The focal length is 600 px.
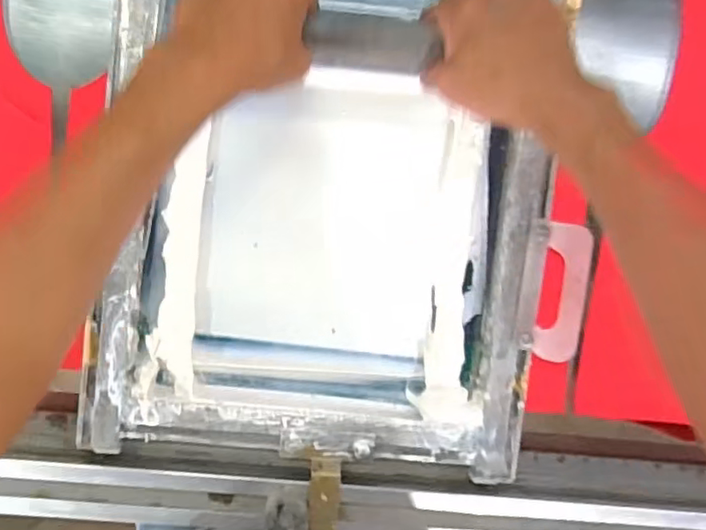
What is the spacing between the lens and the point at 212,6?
1.120 ft

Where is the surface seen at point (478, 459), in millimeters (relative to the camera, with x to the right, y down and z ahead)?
(113, 177, 576)

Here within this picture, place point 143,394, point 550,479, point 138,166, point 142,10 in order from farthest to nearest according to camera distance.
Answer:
point 550,479 > point 143,394 > point 142,10 > point 138,166

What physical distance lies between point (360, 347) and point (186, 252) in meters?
0.18

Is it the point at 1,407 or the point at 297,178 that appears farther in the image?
the point at 297,178

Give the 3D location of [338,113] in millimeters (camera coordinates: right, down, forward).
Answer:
(-14, -138, 537)

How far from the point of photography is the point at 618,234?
1.168 ft

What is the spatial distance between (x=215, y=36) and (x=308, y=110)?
19.8 cm

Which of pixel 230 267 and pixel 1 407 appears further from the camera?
pixel 230 267

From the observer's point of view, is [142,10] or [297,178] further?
[297,178]

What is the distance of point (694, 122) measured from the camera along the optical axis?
0.63 metres

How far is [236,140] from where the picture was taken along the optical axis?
529 millimetres

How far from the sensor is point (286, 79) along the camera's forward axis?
0.37 m

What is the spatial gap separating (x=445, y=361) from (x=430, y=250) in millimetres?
104

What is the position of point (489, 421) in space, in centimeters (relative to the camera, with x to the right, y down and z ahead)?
(12.3, 14.1, 57.3)

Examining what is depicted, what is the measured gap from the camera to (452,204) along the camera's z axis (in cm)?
56.5

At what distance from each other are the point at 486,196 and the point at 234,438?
0.32 metres

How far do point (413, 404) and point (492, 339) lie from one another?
96 millimetres

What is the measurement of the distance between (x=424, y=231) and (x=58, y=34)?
0.38m

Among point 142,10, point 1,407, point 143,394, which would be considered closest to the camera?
point 1,407

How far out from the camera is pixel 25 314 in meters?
0.28

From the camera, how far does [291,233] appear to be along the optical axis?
21.99 inches

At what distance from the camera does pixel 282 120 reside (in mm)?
532
